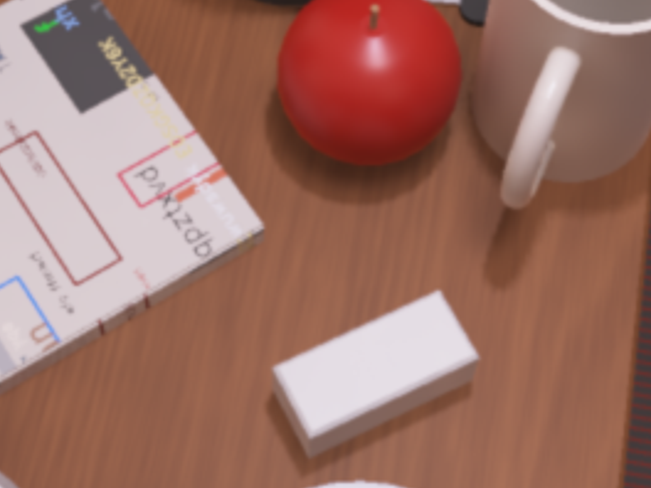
How far is the block at (x=373, y=373) located from pixel (x=149, y=272)?
Answer: Approximately 8.4 cm
Quick one: depth of the block at (x=373, y=373)?
Answer: Approximately 49.7 cm
Pixel (x=33, y=250) to pixel (x=511, y=311), how far?
Answer: Approximately 16.2 cm
Estimate the distance between the camera and pixel (x=536, y=52).
Answer: Approximately 49.3 cm
Quick one: depth of pixel (x=33, y=250)?
Answer: Approximately 52.6 cm
